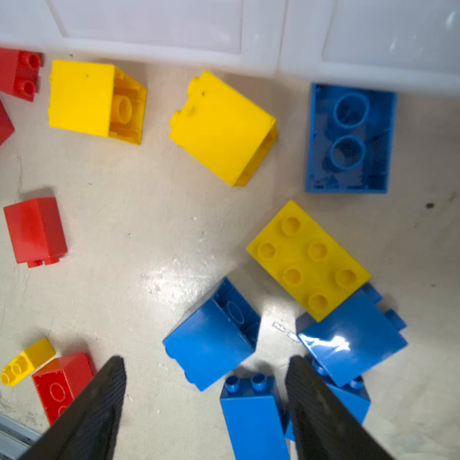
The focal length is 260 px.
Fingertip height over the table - 6.5 cm
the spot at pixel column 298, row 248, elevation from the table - 2.0 cm
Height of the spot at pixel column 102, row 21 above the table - 3.9 cm
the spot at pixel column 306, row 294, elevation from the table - 2.0 cm
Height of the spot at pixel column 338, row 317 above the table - 1.7 cm
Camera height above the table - 14.9 cm
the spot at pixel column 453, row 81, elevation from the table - 3.6 cm
